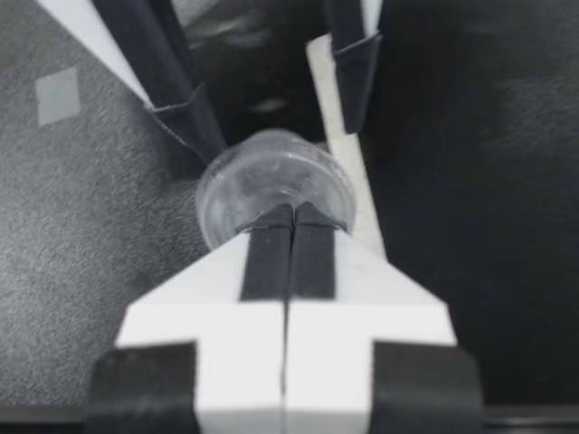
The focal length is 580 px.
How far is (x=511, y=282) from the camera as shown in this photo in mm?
174

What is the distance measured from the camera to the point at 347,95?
0.535 ft

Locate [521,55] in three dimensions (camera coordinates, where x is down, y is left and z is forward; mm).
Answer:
(-56, -78, 190)

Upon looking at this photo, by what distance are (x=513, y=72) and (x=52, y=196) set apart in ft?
0.57

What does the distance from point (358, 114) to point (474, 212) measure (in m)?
0.05

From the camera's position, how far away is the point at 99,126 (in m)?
0.23

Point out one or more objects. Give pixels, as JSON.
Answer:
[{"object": "cup", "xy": [262, 176]}]

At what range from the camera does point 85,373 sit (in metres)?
0.20

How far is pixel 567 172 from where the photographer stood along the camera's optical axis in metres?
0.18

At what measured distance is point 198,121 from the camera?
16.1 cm

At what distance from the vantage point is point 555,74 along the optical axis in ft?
0.61

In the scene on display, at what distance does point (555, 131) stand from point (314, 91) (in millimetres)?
81

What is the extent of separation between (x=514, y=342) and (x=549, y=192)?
0.05 meters

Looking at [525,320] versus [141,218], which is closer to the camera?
[525,320]

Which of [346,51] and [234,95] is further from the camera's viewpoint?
[234,95]

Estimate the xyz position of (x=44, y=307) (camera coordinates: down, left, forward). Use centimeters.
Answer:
(3.1, 9.0, 21.4)

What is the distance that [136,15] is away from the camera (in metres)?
0.13

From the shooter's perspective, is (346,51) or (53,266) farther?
(53,266)
